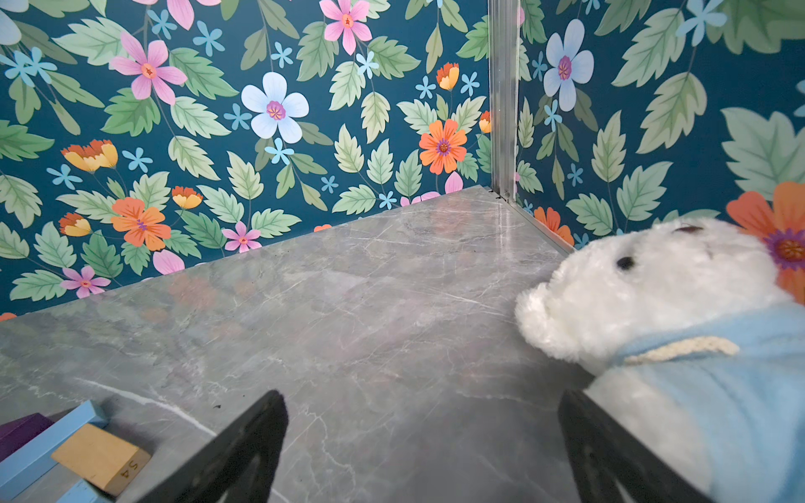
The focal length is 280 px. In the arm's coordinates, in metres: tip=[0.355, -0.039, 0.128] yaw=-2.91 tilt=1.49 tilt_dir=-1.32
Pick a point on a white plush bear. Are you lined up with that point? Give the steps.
White plush bear: at (666, 308)
Spot straight below the gripper: below the image
Error right in the image ≈ 0.123 m
Error up in the image ≈ 0.055 m
Image right, in the arm's axes = (cos(yaw), sin(yaw)) = (cos(-2.91), sin(-2.91)) = (-0.973, -0.230)
Image up, in the arm's axes = (-sin(yaw), cos(yaw)) = (0.230, -0.973)
Move = error right · image right + error up · image up = 0.123 · (-0.973, -0.230) + 0.055 · (0.230, -0.973) = (-0.107, -0.082) m
Goal = tip + move = (0.355, -0.039) + (-0.107, -0.082) = (0.248, -0.121) m
Distance to move = √((-0.107)² + (-0.082)²) = 0.135 m
Lined up (within 0.02 m)? 0.135 ≥ 0.02, so no
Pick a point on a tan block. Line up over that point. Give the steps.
Tan block: at (105, 460)
Spot straight below the gripper: below the image
Error right in the image ≈ -0.257 m
Error up in the image ≈ 0.048 m
Image right, in the arm's axes = (cos(yaw), sin(yaw)) = (cos(-2.91), sin(-2.91)) = (-0.973, -0.230)
Image up, in the arm's axes = (-sin(yaw), cos(yaw)) = (0.230, -0.973)
Move = error right · image right + error up · image up = -0.257 · (-0.973, -0.230) + 0.048 · (0.230, -0.973) = (0.261, 0.012) m
Goal = tip + move = (0.355, -0.039) + (0.261, 0.012) = (0.616, -0.027) m
Distance to move = √(0.261² + 0.012²) = 0.261 m
Already lined up (within 0.02 m)? 0.261 ≥ 0.02, so no
